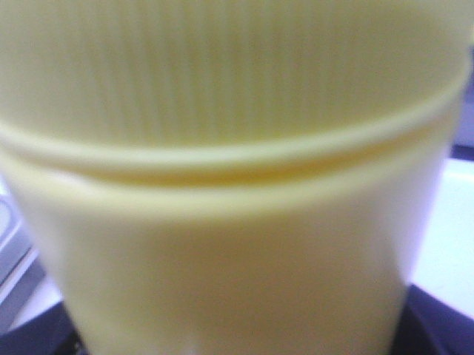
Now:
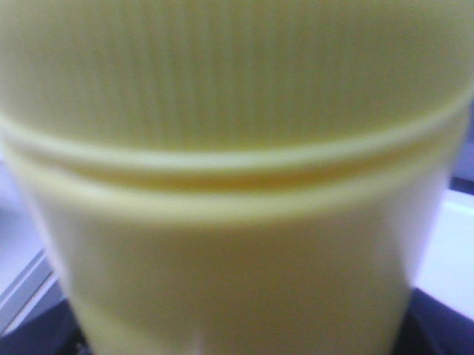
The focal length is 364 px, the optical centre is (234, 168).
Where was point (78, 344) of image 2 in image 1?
on the gripper
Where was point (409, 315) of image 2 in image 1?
on the gripper
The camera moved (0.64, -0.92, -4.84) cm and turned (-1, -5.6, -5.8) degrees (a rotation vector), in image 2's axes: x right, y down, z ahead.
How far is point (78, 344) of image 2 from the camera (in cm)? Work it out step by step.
Match in image 1: it moves with the camera, so can't triangulate
Depth ~ 5.8 cm
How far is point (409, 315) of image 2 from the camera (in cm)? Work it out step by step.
Match in image 1: it moves with the camera, so can't triangulate
Depth ~ 6.5 cm
